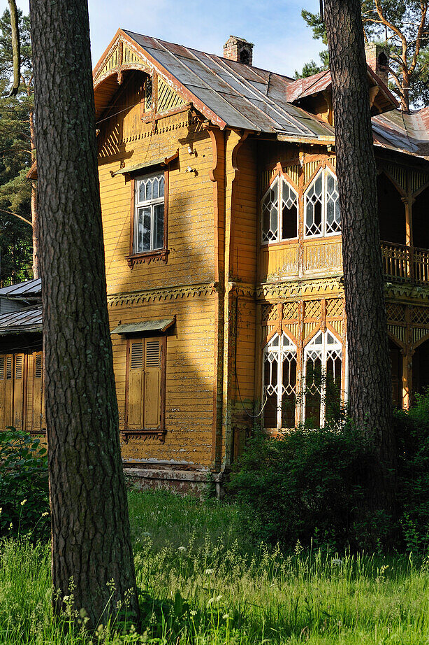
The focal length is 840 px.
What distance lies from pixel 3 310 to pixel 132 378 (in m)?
15.4

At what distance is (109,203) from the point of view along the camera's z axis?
20.5 metres

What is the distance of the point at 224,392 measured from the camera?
16808 mm

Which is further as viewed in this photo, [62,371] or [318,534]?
[318,534]

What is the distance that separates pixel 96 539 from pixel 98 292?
62.3 inches

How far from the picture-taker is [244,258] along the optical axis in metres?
17.5

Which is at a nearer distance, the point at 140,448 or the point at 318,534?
the point at 318,534

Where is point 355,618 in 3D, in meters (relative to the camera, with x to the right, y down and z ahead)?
(0.99, 2.06, 5.81)

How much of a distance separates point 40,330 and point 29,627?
625 inches

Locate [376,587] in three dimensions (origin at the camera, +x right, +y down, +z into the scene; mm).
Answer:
(1315, 2149, 6788)

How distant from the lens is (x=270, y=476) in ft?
30.6

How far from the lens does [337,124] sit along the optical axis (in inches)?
404

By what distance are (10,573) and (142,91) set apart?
1513 centimetres

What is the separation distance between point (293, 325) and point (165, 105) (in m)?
5.97

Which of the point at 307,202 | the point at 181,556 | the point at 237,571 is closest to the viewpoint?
the point at 237,571

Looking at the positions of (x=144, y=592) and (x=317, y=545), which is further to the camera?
(x=317, y=545)

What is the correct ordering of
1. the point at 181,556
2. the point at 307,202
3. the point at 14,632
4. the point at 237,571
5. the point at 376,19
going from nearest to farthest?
the point at 14,632, the point at 237,571, the point at 181,556, the point at 307,202, the point at 376,19

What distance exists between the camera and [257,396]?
681 inches

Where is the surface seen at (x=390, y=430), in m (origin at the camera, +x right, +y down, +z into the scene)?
(2.04, 1.25, 9.72)

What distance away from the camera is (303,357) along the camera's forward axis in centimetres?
1639

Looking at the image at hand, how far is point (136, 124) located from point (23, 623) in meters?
16.1

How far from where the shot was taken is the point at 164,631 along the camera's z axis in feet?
16.4

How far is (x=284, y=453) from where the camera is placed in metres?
9.73
